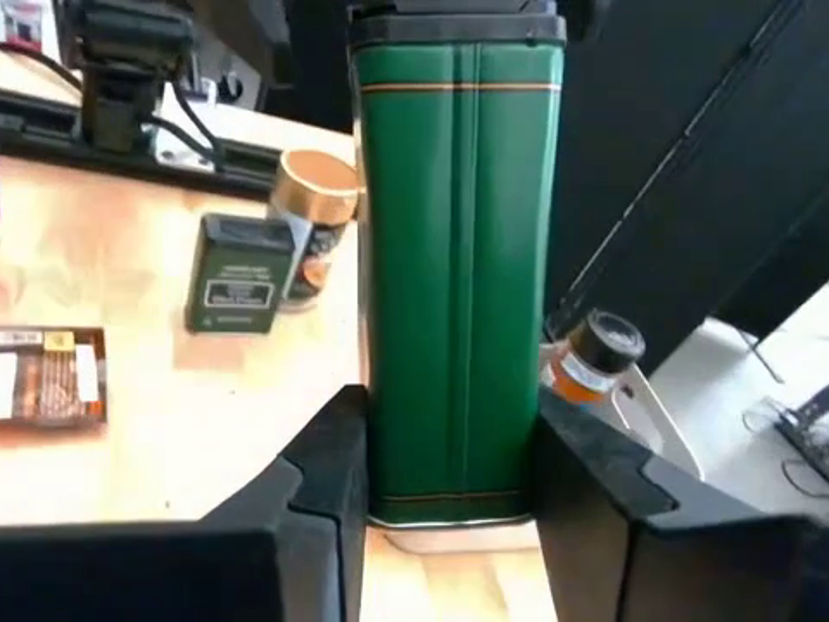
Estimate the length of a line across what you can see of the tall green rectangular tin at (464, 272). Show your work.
Physical span ≈ 2.8 cm
Endpoints: (363, 272), (544, 272)
Apparent span = 544 − 363 = 181 px
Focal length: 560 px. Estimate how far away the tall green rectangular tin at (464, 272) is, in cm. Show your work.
Distance = focal length × physical span ÷ apparent span = 560 × 2.8 ÷ 181 = 8.7 cm
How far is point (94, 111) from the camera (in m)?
0.441
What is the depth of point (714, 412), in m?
2.127
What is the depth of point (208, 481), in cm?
31.1
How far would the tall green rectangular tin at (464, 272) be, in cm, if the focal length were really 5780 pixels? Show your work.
Distance = focal length × physical span ÷ apparent span = 5780 × 2.8 ÷ 181 = 89.4 cm
